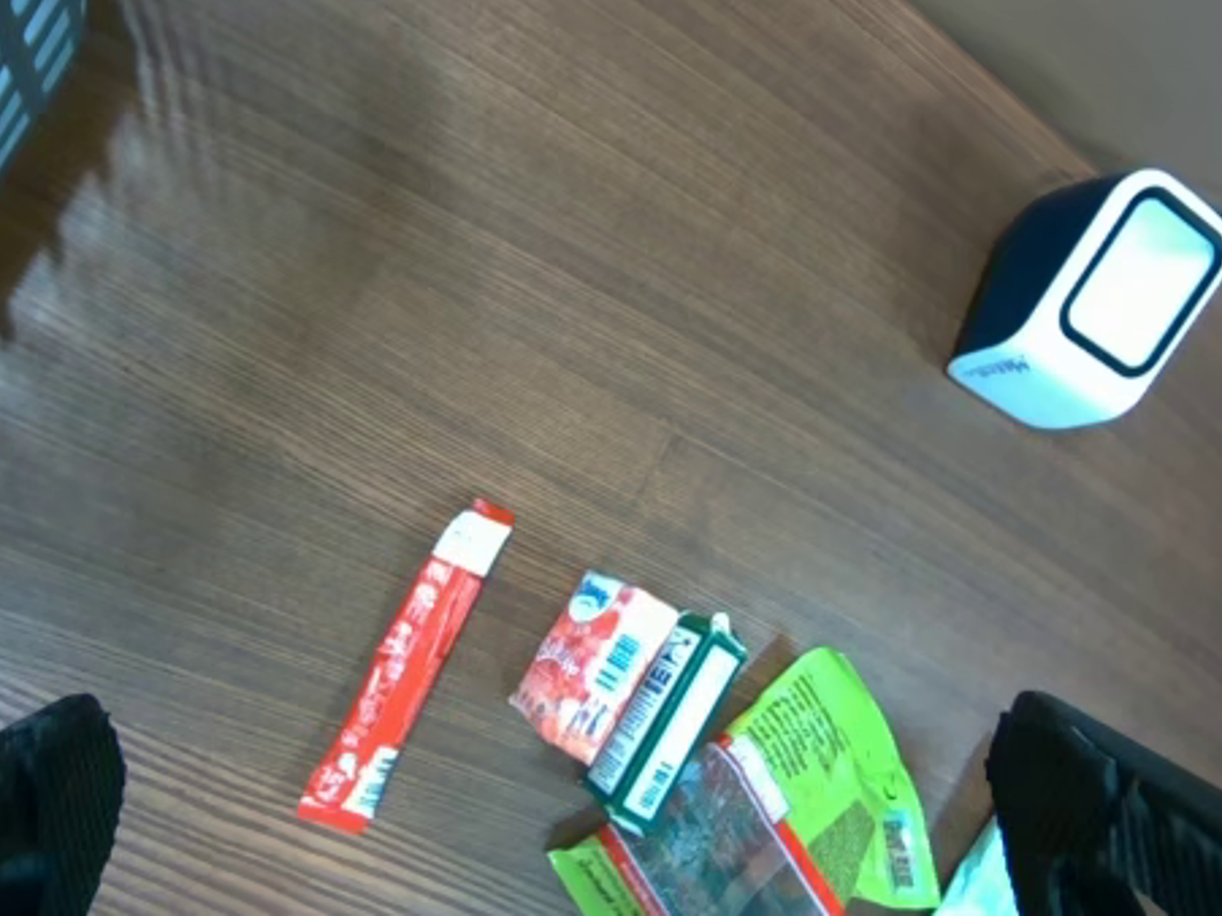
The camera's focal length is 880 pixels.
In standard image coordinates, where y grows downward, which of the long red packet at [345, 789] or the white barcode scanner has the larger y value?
the long red packet
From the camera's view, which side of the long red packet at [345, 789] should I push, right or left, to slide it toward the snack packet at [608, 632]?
left
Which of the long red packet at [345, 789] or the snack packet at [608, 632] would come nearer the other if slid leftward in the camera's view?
the snack packet
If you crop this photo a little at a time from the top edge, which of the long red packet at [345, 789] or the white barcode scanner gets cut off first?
the white barcode scanner
